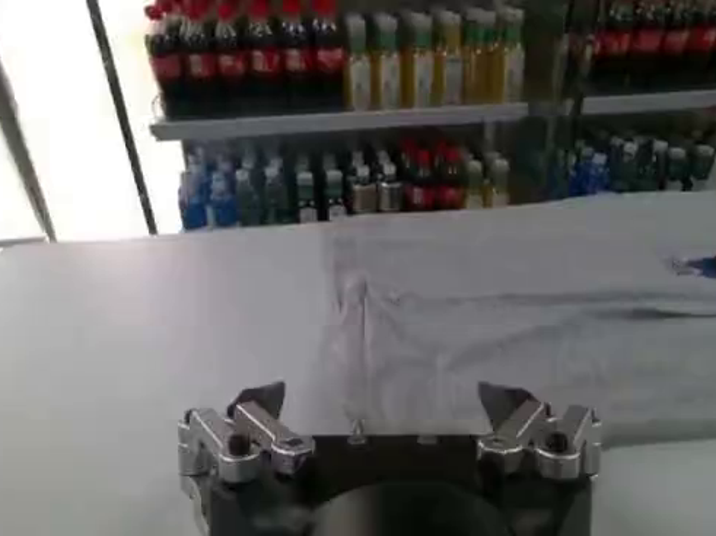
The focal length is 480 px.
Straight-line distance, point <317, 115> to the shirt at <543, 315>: 90 cm.
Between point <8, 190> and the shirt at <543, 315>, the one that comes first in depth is the shirt at <543, 315>.
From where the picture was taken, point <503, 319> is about 32 cm away.
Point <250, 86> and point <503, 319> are 96 cm apart.
